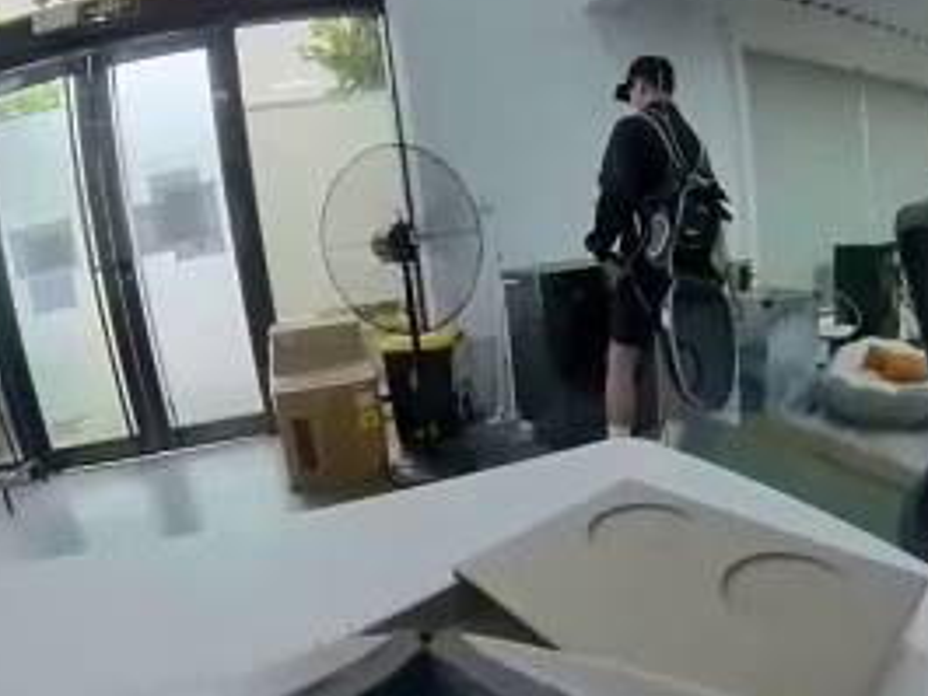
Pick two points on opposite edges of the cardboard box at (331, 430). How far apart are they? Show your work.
Physical size ≈ 46.5 cm
Edges: (282, 438), (382, 422)
Size in pixels = √((382 - 282)² + (438 - 422)²) = 101 px
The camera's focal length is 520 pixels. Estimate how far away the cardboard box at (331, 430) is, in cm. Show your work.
Depth = focal length × physical size / size in pixels = 520 × 46.5 / 101 = 239.4 cm
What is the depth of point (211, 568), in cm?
42.1
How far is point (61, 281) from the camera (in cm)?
266.4
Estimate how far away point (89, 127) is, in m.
2.547
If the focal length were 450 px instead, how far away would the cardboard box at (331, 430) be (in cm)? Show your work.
Depth = focal length × physical size / size in pixels = 450 × 46.5 / 101 = 207.2 cm
